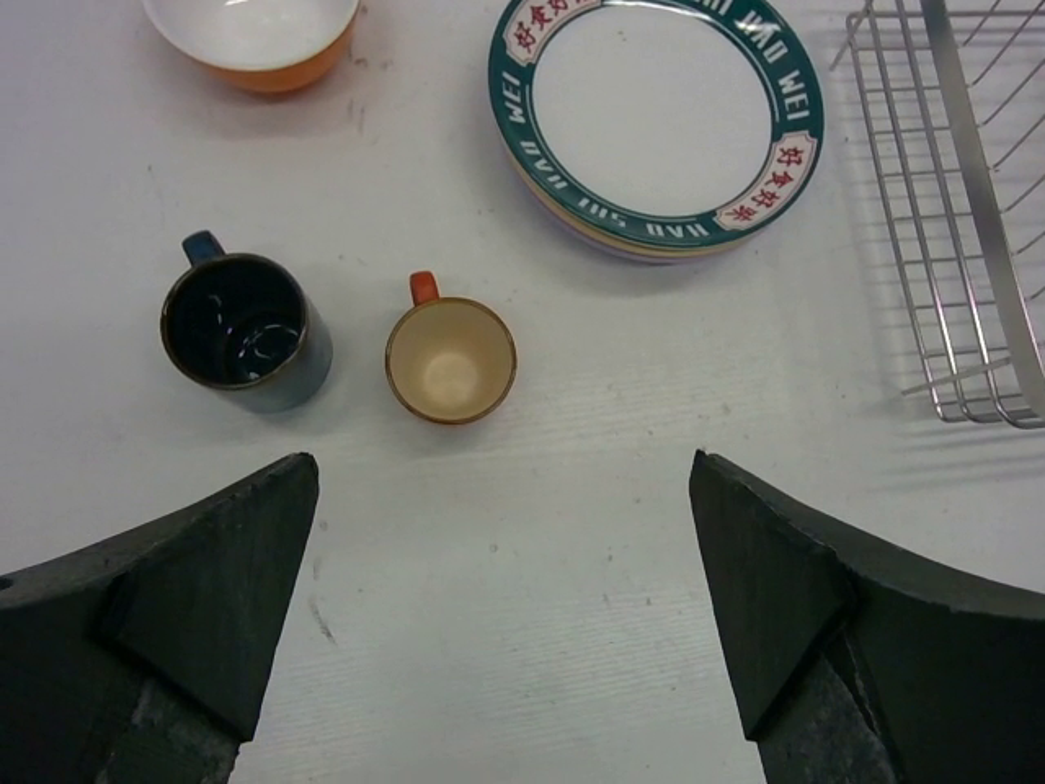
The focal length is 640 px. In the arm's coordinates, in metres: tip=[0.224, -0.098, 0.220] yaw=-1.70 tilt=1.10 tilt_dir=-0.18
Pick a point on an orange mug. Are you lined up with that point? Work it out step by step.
Orange mug: at (449, 360)
Where the gripper would land, going straight down: (472, 539)
Gap right in the image ≈ -0.016 m
Gap up in the image ≈ 0.097 m
Image right, in the arm's axes = (cos(yaw), sin(yaw)) = (cos(-1.70), sin(-1.70)) = (-0.129, -0.992)
Image up, in the arm's axes = (-sin(yaw), cos(yaw)) = (0.992, -0.129)
Move = gap right × image right + gap up × image up = -0.016 × (-0.129, -0.992) + 0.097 × (0.992, -0.129) = (0.098, 0.003) m
Target = tip + move = (0.224, -0.098) + (0.098, 0.003) = (0.322, -0.095) m
Length of the move = √(0.098² + 0.003²) = 0.098 m
Lined up (within 0.02 m)? 0.098 ≥ 0.02, so no
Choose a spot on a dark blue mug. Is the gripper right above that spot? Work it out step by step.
Dark blue mug: at (245, 334)
Where the gripper would land, going straight down: (472, 539)
Gap right in the image ≈ -0.126 m
Gap up in the image ≈ 0.107 m
Image right, in the arm's axes = (cos(yaw), sin(yaw)) = (cos(-1.70), sin(-1.70)) = (-0.129, -0.992)
Image up, in the arm's axes = (-sin(yaw), cos(yaw)) = (0.992, -0.129)
Move = gap right × image right + gap up × image up = -0.126 × (-0.129, -0.992) + 0.107 × (0.992, -0.129) = (0.122, 0.111) m
Target = tip + move = (0.224, -0.098) + (0.122, 0.111) = (0.346, 0.013) m
Length of the move = √(0.122² + 0.111²) = 0.165 m
Lined up (within 0.02 m)? 0.165 ≥ 0.02, so no
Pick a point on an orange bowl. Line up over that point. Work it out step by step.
Orange bowl: at (252, 31)
Where the gripper would land, going straight down: (472, 539)
Gap right in the image ≈ -0.145 m
Gap up in the image ≈ 0.304 m
Image right, in the arm's axes = (cos(yaw), sin(yaw)) = (cos(-1.70), sin(-1.70)) = (-0.129, -0.992)
Image up, in the arm's axes = (-sin(yaw), cos(yaw)) = (0.992, -0.129)
Move = gap right × image right + gap up × image up = -0.145 × (-0.129, -0.992) + 0.304 × (0.992, -0.129) = (0.320, 0.105) m
Target = tip + move = (0.224, -0.098) + (0.320, 0.105) = (0.544, 0.007) m
Length of the move = √(0.320² + 0.105²) = 0.337 m
Lined up before the move (within 0.02 m)? 0.337 ≥ 0.02, so no
